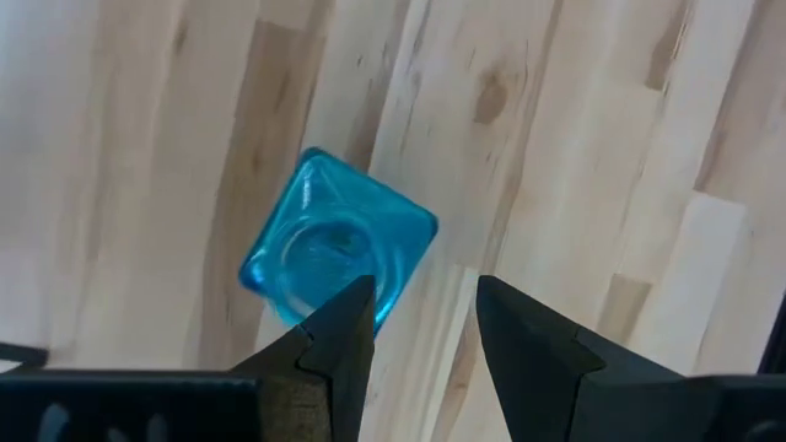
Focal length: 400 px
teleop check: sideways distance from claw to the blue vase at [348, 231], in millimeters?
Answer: Left by 29 mm.
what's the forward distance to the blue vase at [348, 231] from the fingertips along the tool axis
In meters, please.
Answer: 0.050 m.
